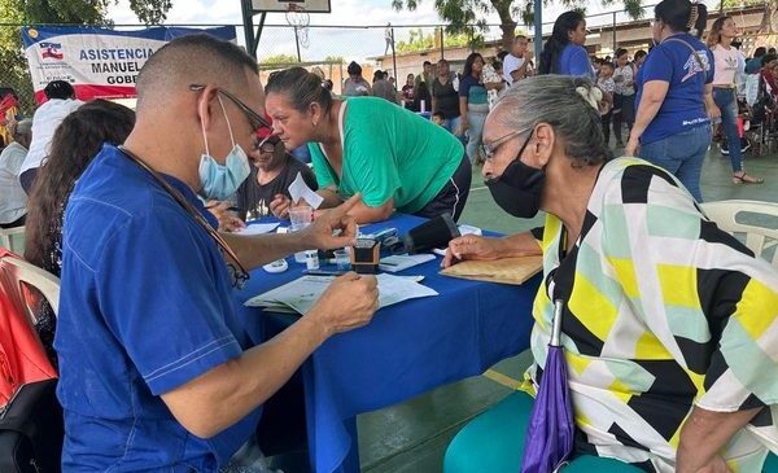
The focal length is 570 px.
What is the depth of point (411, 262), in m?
1.847
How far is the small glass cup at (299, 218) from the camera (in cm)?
235.5
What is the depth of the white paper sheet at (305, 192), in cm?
256.8
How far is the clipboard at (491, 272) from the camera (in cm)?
166.4
